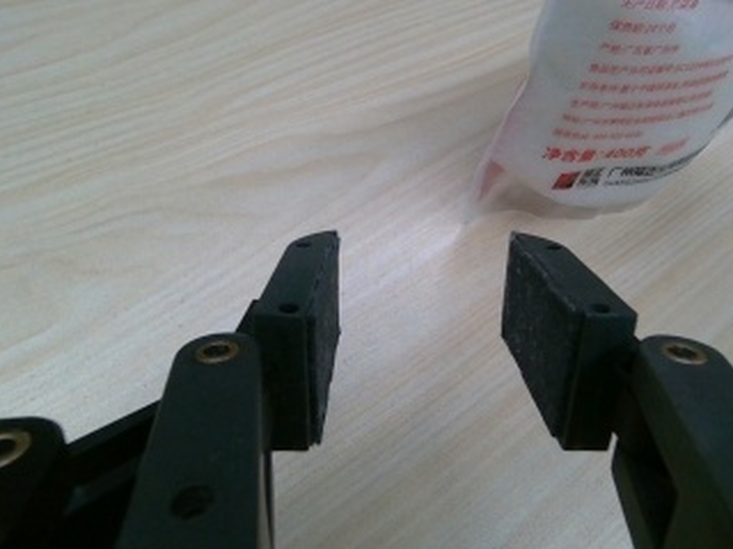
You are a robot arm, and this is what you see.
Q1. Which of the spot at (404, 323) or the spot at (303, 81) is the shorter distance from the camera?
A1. spot at (404, 323)

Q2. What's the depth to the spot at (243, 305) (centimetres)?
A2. 16.1

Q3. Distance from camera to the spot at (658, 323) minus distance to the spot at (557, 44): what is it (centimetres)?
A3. 4.0

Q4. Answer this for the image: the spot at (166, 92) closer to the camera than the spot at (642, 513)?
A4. No

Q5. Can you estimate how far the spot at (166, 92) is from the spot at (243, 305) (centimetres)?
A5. 11.0

